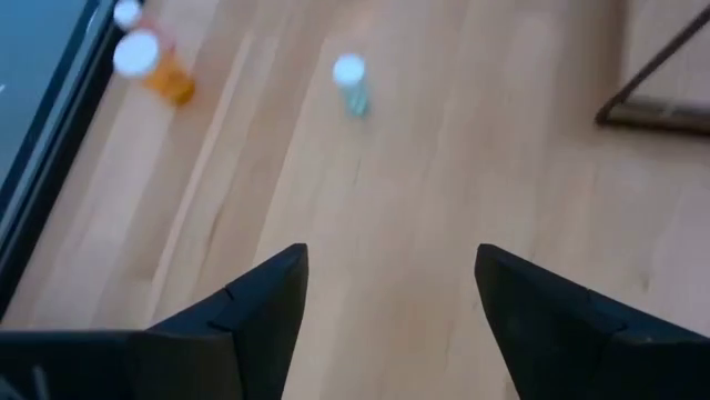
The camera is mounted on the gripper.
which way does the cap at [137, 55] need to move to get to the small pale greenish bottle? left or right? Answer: right
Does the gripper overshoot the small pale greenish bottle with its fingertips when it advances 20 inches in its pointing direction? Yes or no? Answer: yes
